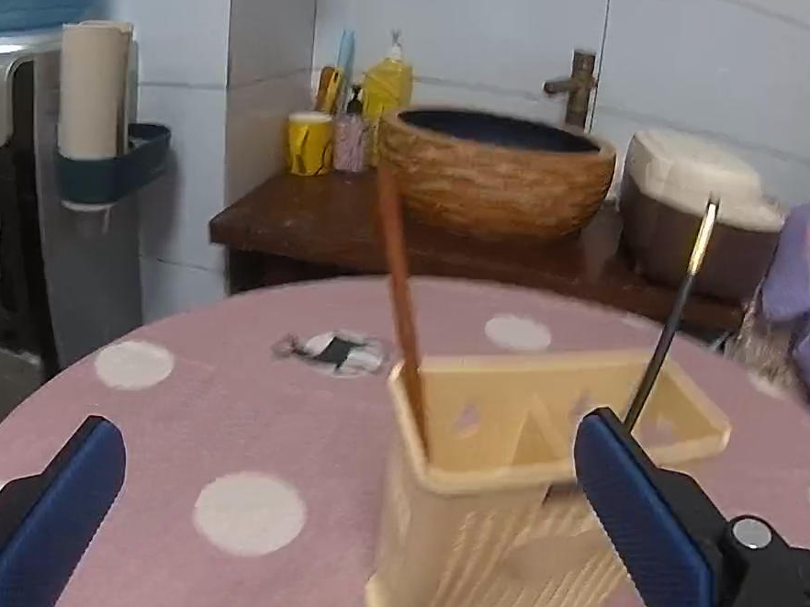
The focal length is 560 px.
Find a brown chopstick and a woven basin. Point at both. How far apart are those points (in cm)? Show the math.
Brown chopstick: pixel (417, 392), depth ≈ 22.9 cm
Woven basin: pixel (473, 173), depth ≈ 72.2 cm
Offset across the image ≈ 21.4 cm
Depth offset = 72.2 − 22.9 = 49.3 cm
Total distance = √(offset across the image² + depth offset²) = √(21.4² + 49.3²) = 53.7 cm
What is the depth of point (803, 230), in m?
0.651
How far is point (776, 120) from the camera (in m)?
0.936
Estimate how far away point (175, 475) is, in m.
0.354
